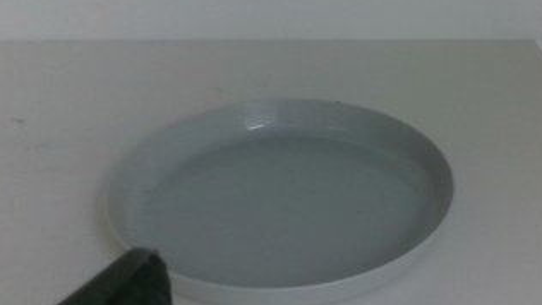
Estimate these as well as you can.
Operator: Find the depth of the spot at pixel (134, 38). (Unit: metres)
Robot: It's roughly 0.650 meters from the lens.
Operator: How far is the spot at pixel (204, 14) away from the spot at pixel (134, 38) in metres?
Robot: About 0.062 meters, straight-line.
Operator: How far is the spot at pixel (496, 257) from where the picture was taken in metres?
Robot: The camera is 0.387 meters from the spot at pixel (496, 257).
